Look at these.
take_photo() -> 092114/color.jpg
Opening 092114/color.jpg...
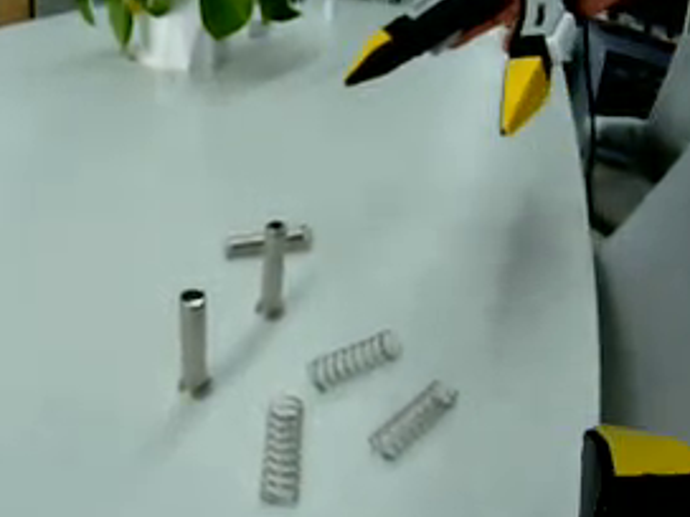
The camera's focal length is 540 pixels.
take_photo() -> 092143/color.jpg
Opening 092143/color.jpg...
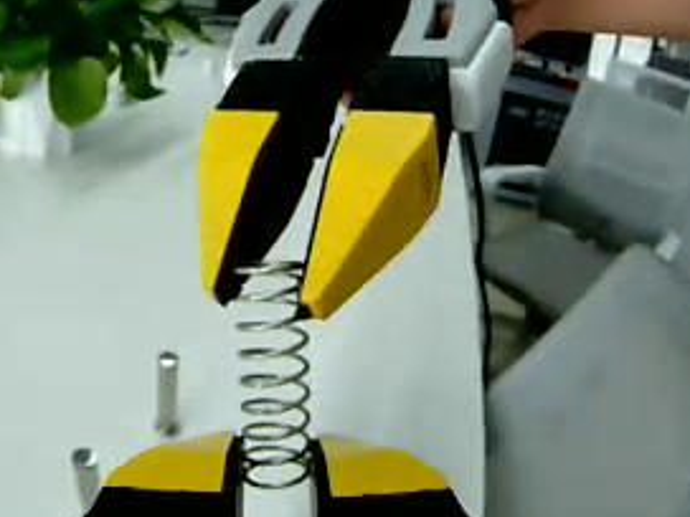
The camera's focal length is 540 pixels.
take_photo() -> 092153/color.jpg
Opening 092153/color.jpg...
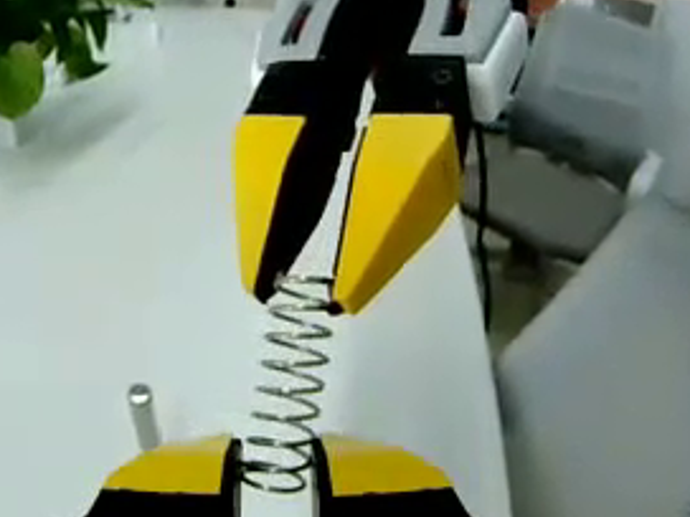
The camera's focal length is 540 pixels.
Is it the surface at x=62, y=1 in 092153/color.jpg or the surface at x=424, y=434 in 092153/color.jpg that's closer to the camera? the surface at x=424, y=434 in 092153/color.jpg
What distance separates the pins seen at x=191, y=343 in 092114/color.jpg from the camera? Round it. 23 cm
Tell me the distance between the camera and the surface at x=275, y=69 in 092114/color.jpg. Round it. 78 cm
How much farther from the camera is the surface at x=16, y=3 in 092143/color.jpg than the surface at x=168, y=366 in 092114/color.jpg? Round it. 22 cm
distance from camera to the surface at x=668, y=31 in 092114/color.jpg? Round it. 269 cm
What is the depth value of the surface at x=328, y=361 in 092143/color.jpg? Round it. 40 cm
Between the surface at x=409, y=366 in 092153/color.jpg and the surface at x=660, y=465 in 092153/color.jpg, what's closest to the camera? the surface at x=660, y=465 in 092153/color.jpg
